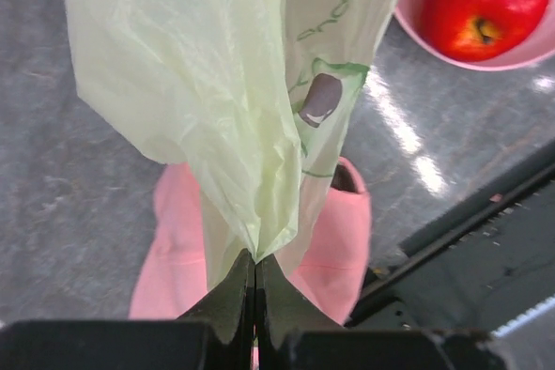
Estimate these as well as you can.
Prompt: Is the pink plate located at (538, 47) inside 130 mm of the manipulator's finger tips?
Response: nope

